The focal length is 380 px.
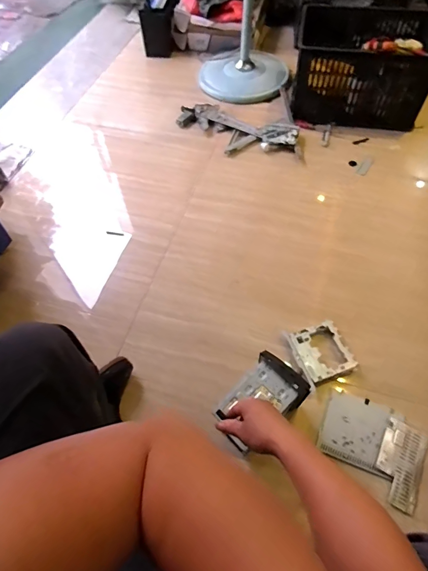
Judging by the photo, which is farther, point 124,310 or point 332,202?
point 332,202

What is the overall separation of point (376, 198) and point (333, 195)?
147 mm

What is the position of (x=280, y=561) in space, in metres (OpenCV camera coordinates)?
(0.035, 0.146, 0.201)

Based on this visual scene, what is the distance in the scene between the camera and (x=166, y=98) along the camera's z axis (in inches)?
75.69

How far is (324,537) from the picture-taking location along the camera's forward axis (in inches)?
16.42

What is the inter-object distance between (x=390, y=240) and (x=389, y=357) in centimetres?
44.1

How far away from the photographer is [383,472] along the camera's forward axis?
862 mm

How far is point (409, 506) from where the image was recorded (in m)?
0.822

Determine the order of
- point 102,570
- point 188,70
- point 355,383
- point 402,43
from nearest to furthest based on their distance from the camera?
1. point 102,570
2. point 355,383
3. point 402,43
4. point 188,70

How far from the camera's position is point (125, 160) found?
4.582 ft

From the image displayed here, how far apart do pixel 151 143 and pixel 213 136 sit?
249 mm

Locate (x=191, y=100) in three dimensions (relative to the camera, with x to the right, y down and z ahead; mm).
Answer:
(-112, -930, 1913)

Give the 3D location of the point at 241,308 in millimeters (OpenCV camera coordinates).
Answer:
(80, 68, 1114)

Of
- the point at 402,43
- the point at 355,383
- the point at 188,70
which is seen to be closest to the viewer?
the point at 355,383

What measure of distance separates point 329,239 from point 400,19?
0.991 meters

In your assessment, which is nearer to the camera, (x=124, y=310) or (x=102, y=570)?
(x=102, y=570)

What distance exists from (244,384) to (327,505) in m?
0.356

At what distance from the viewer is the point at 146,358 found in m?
1.035

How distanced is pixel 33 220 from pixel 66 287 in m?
0.332

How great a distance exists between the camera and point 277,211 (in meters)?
1.377

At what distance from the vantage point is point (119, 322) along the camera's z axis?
1077 mm

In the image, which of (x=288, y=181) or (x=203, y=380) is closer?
(x=203, y=380)

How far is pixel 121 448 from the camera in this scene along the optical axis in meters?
0.261
